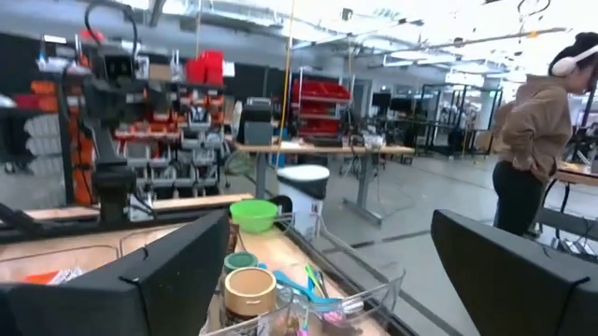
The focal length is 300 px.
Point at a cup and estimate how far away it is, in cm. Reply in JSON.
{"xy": [249, 289], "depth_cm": 33.6}
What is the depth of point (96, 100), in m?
0.47
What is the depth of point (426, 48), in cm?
522.4
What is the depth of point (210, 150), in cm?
234.6
